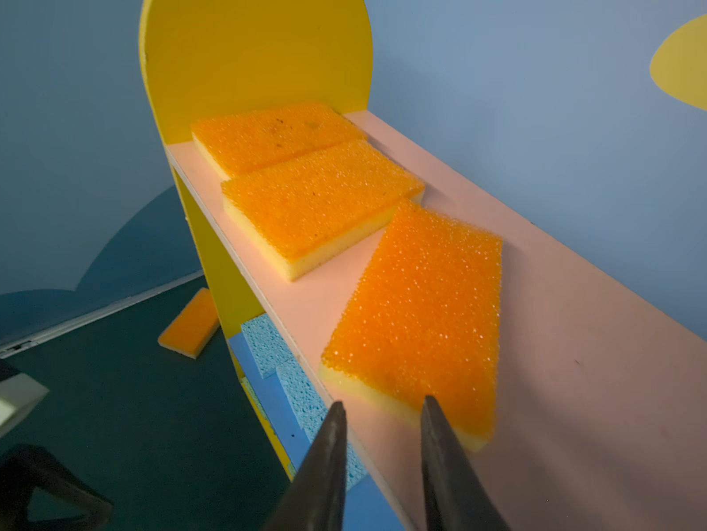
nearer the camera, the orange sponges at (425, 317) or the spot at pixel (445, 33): the orange sponges at (425, 317)
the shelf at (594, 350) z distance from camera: 157 mm
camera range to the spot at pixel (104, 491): 442 mm
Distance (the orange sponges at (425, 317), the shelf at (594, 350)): 104 mm
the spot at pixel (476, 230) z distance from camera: 181 mm
